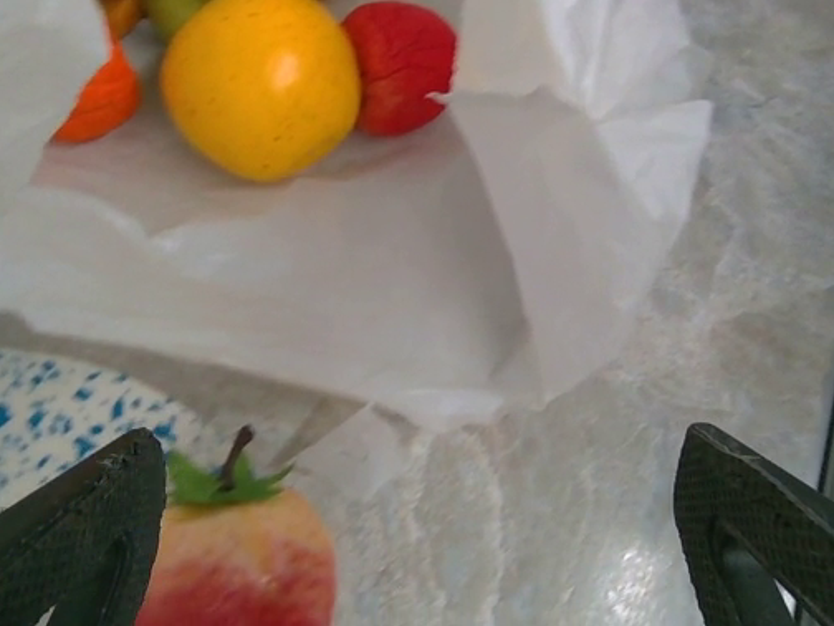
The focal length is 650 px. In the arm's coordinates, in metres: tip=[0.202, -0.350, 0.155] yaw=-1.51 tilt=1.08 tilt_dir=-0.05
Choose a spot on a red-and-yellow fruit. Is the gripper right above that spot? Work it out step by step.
Red-and-yellow fruit: pixel (240, 567)
Going straight down, the gripper lands at: (344, 561)
Gap right in the image ≈ -0.027 m
Gap up in the image ≈ -0.004 m
Image right, in the arm's axes = (cos(yaw), sin(yaw)) = (cos(-1.51), sin(-1.51)) = (0.061, -0.998)
Image up, in the arm's axes = (-sin(yaw), cos(yaw)) = (0.998, 0.061)
Move = gap right · image right + gap up · image up = -0.027 · (0.061, -0.998) + (-0.004) · (0.998, 0.061) = (-0.006, 0.027) m
New position = tip + move = (0.202, -0.350) + (-0.006, 0.027) = (0.196, -0.323) m
Length of the move = √((-0.006)² + 0.027²) = 0.028 m
Lined up (within 0.02 m)? 0.028 ≥ 0.02, so no
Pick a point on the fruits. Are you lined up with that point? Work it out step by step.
Fruits: pixel (262, 78)
Going straight down, the gripper lands at: (344, 561)
Gap right in the image ≈ -0.043 m
Gap up in the image ≈ 0.157 m
Image right, in the arm's axes = (cos(yaw), sin(yaw)) = (cos(-1.51), sin(-1.51)) = (0.061, -0.998)
Image up, in the arm's axes = (-sin(yaw), cos(yaw)) = (0.998, 0.061)
Move = gap right · image right + gap up · image up = -0.043 · (0.061, -0.998) + 0.157 · (0.998, 0.061) = (0.154, 0.052) m
New position = tip + move = (0.202, -0.350) + (0.154, 0.052) = (0.356, -0.298) m
Length of the move = √(0.154² + 0.052²) = 0.163 m
Lined up (within 0.02 m)? 0.163 ≥ 0.02, so no
